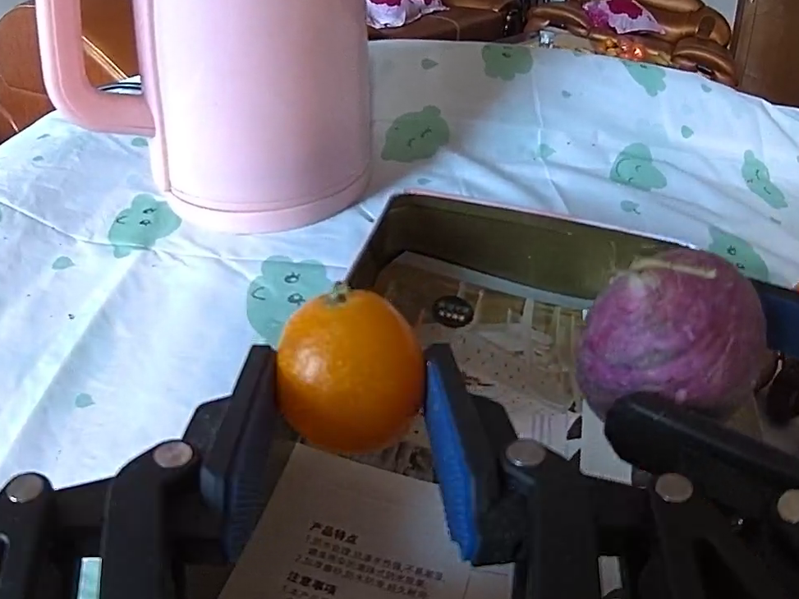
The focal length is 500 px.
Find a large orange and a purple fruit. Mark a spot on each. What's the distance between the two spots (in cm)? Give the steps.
Large orange: pixel (347, 353), depth ≈ 10.4 cm
Purple fruit: pixel (676, 324), depth ≈ 8.8 cm
Gap across the image ≈ 6.9 cm
Depth gap = 10.4 - 8.8 = 1.6 cm
Total distance = √(gap across the image² + depth gap²) = √(6.9² + 1.6²) = 7.1 cm
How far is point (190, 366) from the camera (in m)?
0.195
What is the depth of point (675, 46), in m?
2.703
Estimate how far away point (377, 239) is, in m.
0.200
